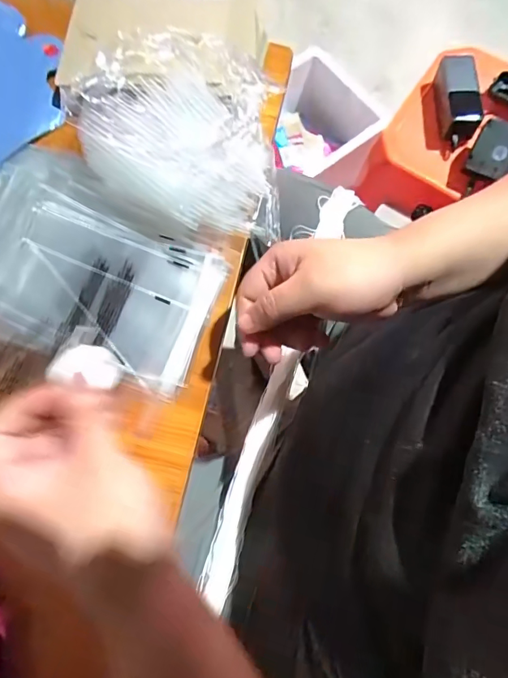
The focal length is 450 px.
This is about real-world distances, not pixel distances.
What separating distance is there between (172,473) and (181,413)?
5.0 centimetres

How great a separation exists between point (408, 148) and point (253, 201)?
0.464 meters

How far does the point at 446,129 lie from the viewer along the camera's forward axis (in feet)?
2.357

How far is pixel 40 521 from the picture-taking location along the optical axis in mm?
234

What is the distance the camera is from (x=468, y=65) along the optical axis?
73.5 centimetres

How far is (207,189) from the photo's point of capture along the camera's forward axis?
394 mm

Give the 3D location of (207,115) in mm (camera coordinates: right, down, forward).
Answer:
(-44, -210, 423)

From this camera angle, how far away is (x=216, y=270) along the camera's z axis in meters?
0.414

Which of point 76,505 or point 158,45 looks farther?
point 158,45

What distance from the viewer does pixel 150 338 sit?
402mm

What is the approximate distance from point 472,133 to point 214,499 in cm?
67.6

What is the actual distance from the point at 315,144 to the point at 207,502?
3.314 feet

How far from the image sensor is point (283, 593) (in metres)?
0.443

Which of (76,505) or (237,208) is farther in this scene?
(237,208)

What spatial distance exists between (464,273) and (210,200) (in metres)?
0.221

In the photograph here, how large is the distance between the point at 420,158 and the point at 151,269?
55.5cm

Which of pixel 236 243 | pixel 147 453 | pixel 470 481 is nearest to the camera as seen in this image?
pixel 470 481

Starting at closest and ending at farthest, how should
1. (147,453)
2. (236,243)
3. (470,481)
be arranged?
(470,481), (147,453), (236,243)

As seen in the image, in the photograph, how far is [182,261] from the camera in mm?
418

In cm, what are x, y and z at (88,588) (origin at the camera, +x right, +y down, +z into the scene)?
(-8.7, 13.2, 23.7)

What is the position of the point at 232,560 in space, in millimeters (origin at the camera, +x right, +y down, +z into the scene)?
(-22, 221, 448)

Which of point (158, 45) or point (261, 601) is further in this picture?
point (261, 601)

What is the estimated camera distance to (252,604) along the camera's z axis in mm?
438
